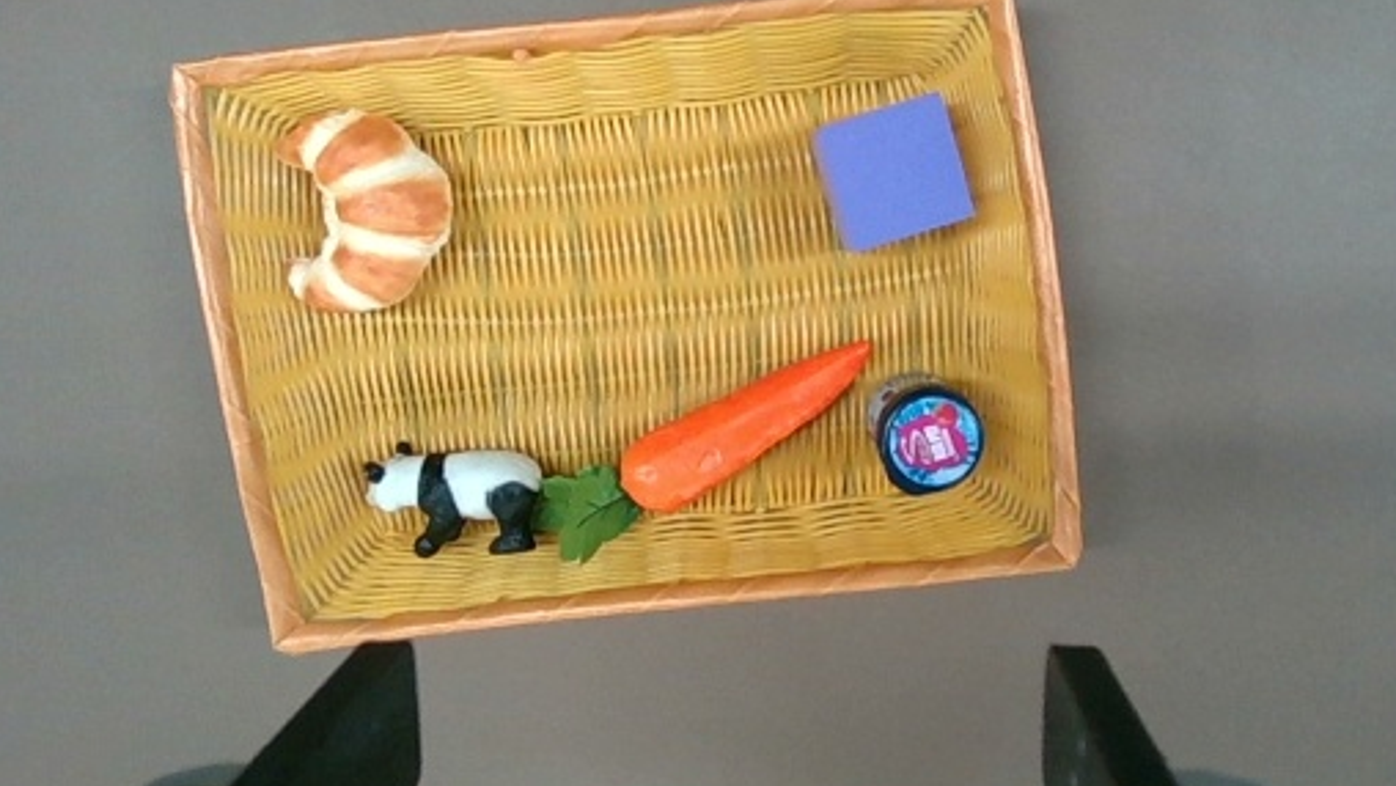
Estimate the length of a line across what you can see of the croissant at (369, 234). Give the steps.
True size: about 9.6 cm
Opposite edges: (359, 112), (376, 309)
Size in pixels = sqrt((376 - 359)^2 + (309 - 112)^2) = 198 px
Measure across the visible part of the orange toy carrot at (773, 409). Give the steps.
True size: about 14.0 cm
Opposite edges: (628, 490), (871, 356)
Size in pixels = sqrt((871 - 628)^2 + (490 - 356)^2) = 277 px
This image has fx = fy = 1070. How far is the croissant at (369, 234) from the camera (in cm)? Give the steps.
Distance = focal length * true size / size in pixels = 1070 * 9.6 / 198 = 51.9 cm
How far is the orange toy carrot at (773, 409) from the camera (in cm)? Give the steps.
Distance = focal length * true size / size in pixels = 1070 * 14.0 / 277 = 54.1 cm
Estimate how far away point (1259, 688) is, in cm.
58.5
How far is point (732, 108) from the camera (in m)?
0.555
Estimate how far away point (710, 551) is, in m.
0.545
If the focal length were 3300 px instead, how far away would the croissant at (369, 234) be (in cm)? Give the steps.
Distance = focal length * true size / size in pixels = 3300 * 9.6 / 198 = 160.0 cm
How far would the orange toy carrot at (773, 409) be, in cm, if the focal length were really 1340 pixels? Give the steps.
Distance = focal length * true size / size in pixels = 1340 * 14.0 / 277 = 67.7 cm
